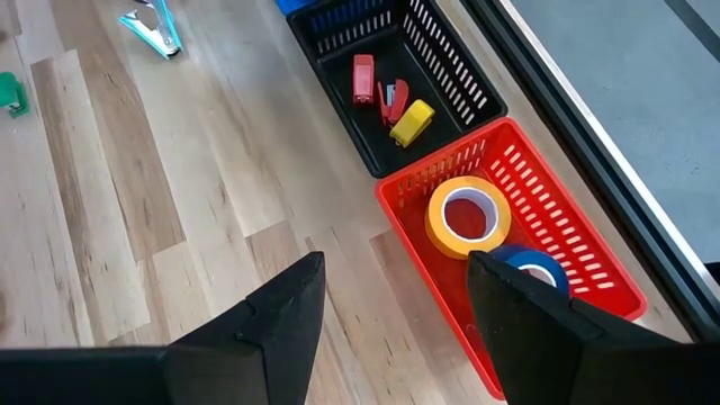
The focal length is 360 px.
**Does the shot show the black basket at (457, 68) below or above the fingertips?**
Above.

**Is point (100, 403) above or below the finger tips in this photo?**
Below.

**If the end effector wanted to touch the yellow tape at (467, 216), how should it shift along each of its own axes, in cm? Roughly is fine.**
Right 7 centimetres, down 6 centimetres and forward 18 centimetres.

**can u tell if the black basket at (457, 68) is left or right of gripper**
Right.

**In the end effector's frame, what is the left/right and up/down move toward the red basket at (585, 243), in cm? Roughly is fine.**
Right 14 centimetres and down 6 centimetres.

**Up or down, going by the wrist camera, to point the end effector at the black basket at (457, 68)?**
Up.

